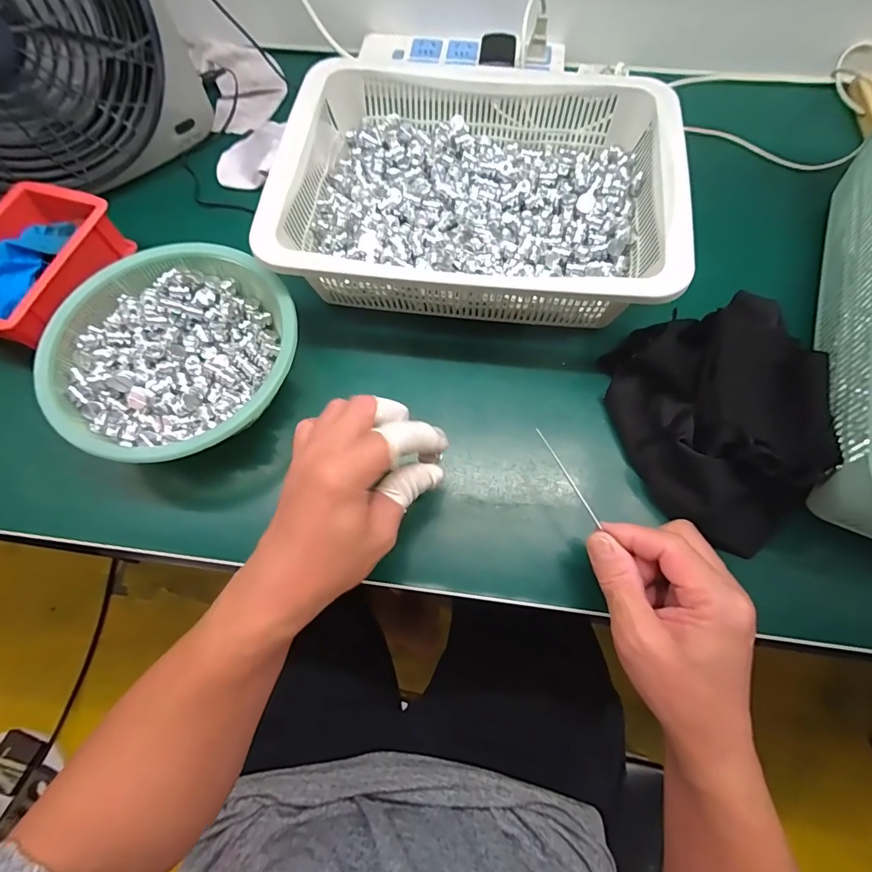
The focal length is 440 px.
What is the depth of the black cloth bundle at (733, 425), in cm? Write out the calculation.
Edge pixels: (634, 330), (802, 504)
Actual size ~ 17.8 cm
Size in the image = sqrt((802 - 634)**2 + (504 - 330)**2) = 242 px
Distance from the camera = focal length * actual size / size in the image = 440 * 17.8 / 242 = 32.4 cm
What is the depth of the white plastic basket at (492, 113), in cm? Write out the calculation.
Edge pixels: (260, 194), (694, 222)
Actual size ~ 39.1 cm
Size in the image = sqrt((694 - 260)**2 + (222 - 194)**2) = 435 px
Distance from the camera = focal length * actual size / size in the image = 440 * 39.1 / 435 = 39.5 cm
